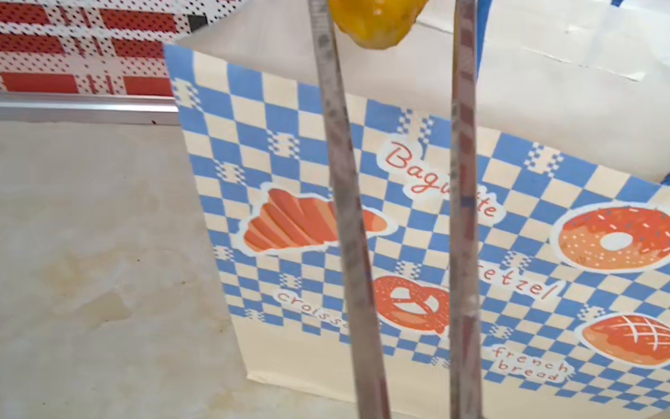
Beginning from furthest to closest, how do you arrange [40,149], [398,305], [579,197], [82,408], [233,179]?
[40,149] → [82,408] → [398,305] → [233,179] → [579,197]

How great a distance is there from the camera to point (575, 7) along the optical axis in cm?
23.4

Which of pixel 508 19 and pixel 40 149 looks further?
pixel 40 149

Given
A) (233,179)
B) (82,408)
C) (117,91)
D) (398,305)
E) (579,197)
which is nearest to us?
(579,197)

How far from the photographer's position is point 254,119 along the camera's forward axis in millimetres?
166

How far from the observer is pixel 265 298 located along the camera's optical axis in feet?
0.858

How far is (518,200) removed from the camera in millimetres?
161

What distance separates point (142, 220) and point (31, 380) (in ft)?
0.456

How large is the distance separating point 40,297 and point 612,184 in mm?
426

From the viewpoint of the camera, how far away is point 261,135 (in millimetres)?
171

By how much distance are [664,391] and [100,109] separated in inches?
22.42

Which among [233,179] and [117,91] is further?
[117,91]

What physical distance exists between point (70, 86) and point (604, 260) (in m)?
0.583

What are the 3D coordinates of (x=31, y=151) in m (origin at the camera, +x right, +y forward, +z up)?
(-0.278, 0.498, 0.051)

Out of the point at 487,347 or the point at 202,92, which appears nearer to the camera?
the point at 202,92

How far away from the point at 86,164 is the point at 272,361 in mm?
283

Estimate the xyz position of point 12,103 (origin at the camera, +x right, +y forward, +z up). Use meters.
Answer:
(-0.322, 0.547, 0.102)

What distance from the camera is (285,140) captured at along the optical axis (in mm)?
169

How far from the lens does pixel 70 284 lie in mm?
420

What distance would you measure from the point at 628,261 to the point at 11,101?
0.602 meters

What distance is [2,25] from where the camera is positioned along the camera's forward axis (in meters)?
0.521

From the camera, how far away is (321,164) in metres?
0.174

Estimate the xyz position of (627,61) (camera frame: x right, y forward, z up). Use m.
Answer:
(0.175, 0.243, 0.083)
